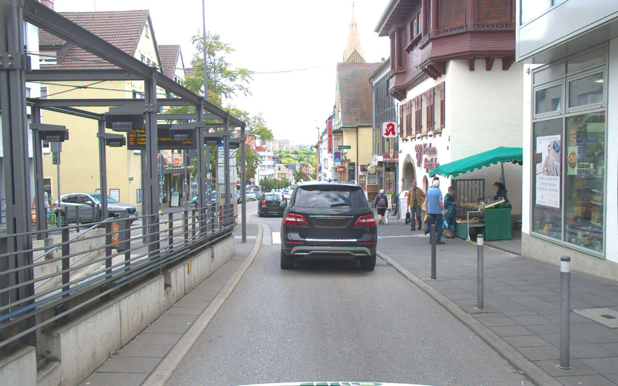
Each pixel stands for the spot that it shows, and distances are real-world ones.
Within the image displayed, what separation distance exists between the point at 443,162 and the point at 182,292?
1327 centimetres

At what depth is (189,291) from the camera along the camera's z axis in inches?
296

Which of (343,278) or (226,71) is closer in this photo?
(343,278)

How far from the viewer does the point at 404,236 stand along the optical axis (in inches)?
687

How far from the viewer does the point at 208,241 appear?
945 cm

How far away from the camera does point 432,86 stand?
1974 centimetres

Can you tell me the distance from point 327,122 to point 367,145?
12627 millimetres

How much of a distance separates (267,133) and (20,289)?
15329 millimetres

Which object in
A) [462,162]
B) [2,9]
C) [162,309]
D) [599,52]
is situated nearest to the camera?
[2,9]

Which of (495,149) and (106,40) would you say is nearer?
(106,40)

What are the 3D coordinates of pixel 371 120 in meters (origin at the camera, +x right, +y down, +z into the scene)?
(5.90, -6.80, 53.43)

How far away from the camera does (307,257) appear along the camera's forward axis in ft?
33.3

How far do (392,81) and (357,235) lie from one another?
17.2m

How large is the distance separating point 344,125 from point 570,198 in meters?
43.4

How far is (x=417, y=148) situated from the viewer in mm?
21812

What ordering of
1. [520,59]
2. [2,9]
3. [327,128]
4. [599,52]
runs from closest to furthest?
1. [2,9]
2. [599,52]
3. [520,59]
4. [327,128]

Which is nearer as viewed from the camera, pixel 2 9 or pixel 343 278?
pixel 2 9

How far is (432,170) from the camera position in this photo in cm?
2013

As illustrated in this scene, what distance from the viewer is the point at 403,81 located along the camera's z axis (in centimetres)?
2427

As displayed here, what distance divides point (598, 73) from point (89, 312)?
27.7 feet

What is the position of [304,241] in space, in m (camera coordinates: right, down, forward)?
(-0.18, 0.90, 9.51)

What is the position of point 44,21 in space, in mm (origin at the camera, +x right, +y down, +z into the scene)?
(-1915, -1142, 3696)

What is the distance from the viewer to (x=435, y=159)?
62.7 feet
